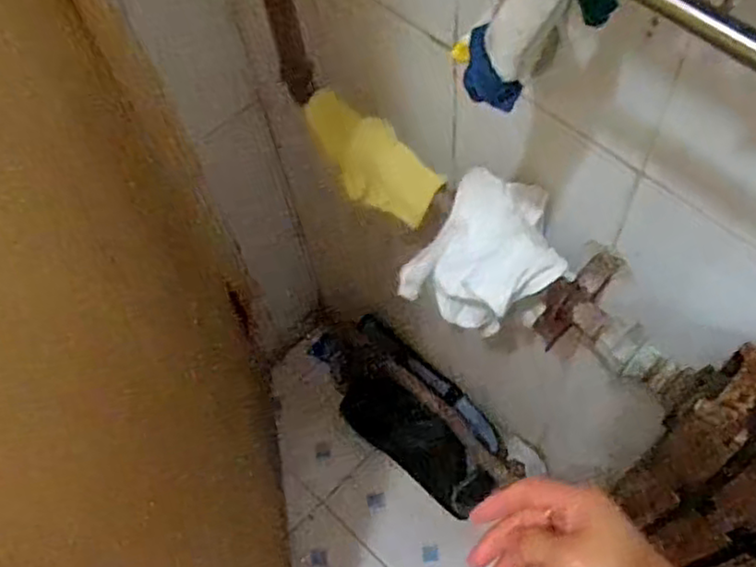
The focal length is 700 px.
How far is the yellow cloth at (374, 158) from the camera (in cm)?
68.9
